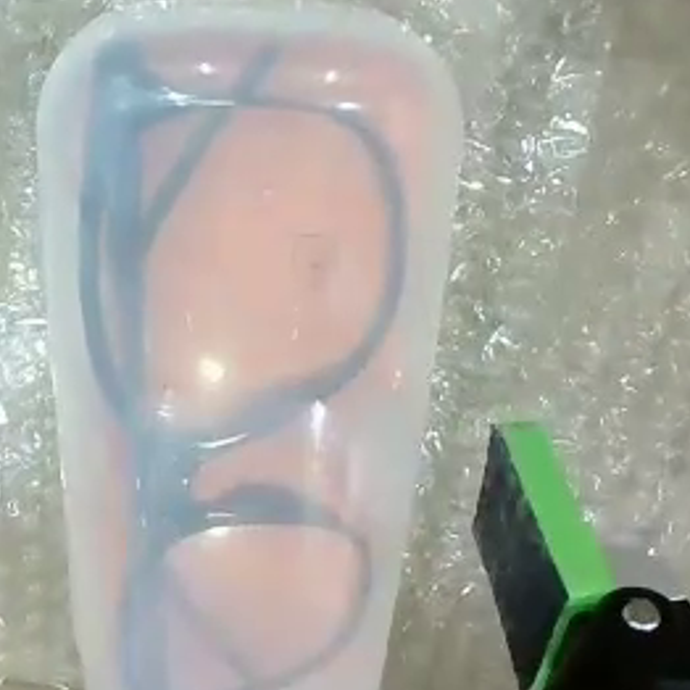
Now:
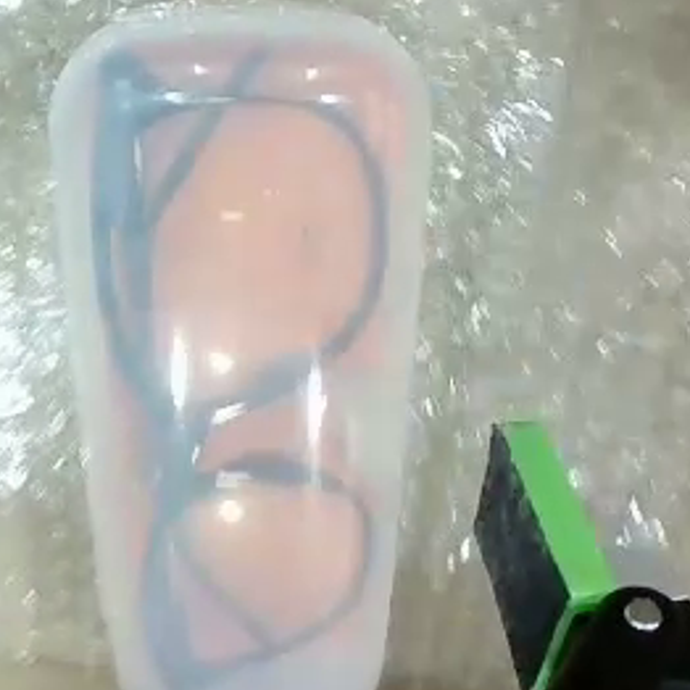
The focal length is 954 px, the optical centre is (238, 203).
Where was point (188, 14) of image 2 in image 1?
[194, 4]
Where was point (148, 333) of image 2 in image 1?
[139, 351]
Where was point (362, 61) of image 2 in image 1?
[385, 63]
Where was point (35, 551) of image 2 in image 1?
[10, 573]
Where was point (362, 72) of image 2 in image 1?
[383, 75]
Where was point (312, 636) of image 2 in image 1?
[301, 674]
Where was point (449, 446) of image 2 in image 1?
[456, 480]
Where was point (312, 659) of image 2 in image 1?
out of view
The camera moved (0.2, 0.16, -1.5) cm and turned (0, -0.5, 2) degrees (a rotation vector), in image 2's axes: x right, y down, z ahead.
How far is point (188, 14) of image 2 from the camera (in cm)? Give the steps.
Same point in image 1: (194, 4)
Lens distortion: small
Without the rotation = (194, 4) rotated by (0, 0.5, -2) degrees = (195, 6)
Disparity in y = 6 - 14 = -8 px, too small to triangulate
Depth ≈ 16.2 cm
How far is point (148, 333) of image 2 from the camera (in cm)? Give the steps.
Same point in image 1: (139, 351)
Lens distortion: small
Without the rotation = (139, 351) rotated by (0, 0.5, -2) degrees = (153, 354)
Disparity in y = 354 - 333 = 21 px
Pixels from centre = 354 - 203 = 151 px
Depth = (focal length * move down - pixels from centre * move ahead) / disparity = (954 * 0.16 - 151 * (-1.5)) / 21 = (152.64 - (-226.5)) / 21 = 379.14 / 21 = 18.1 cm
